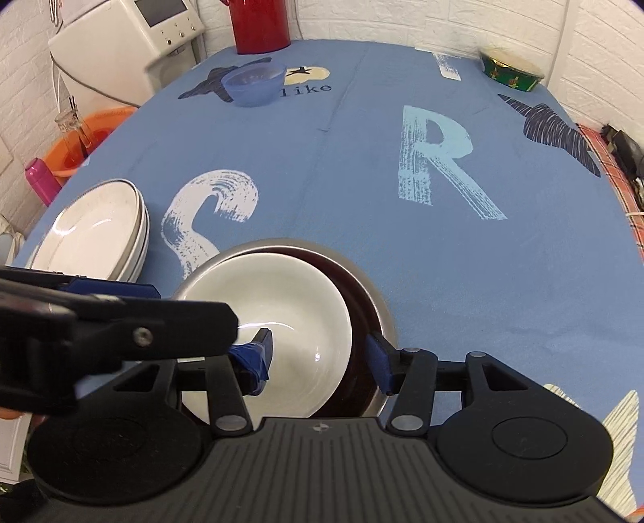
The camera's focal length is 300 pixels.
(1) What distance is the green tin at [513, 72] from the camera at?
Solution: 42.9 cm
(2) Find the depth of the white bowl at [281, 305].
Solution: 16.2 cm
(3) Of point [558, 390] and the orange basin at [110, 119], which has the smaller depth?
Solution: Point [558, 390]
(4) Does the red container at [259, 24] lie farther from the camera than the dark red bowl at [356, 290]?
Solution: Yes
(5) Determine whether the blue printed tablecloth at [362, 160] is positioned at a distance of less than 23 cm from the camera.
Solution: No
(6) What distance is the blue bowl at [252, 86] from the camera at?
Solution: 36.8 cm
